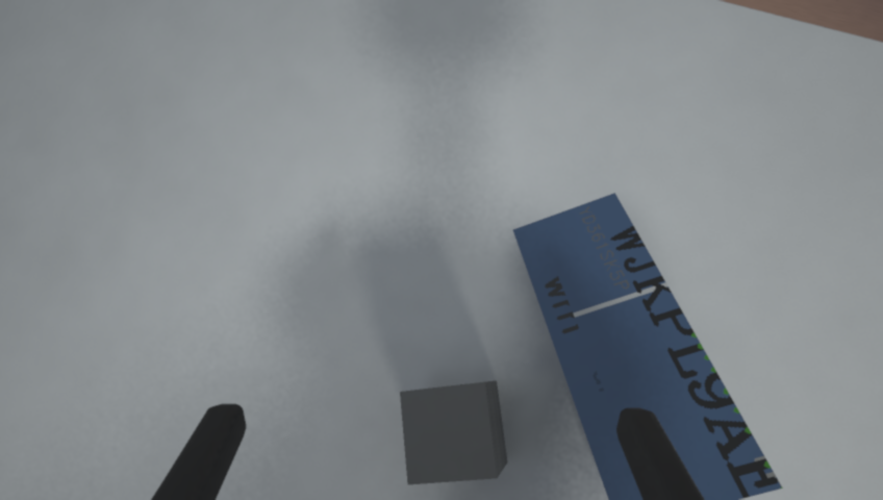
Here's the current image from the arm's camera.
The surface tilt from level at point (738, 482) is 23 degrees.
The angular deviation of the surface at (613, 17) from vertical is 90 degrees.
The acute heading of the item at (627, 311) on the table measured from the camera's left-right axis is 73 degrees.
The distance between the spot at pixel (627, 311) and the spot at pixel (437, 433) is 3.3 inches.
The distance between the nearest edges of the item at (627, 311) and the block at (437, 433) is 1.1 inches.
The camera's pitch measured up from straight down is 19 degrees.
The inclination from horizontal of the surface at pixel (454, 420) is 0 degrees.
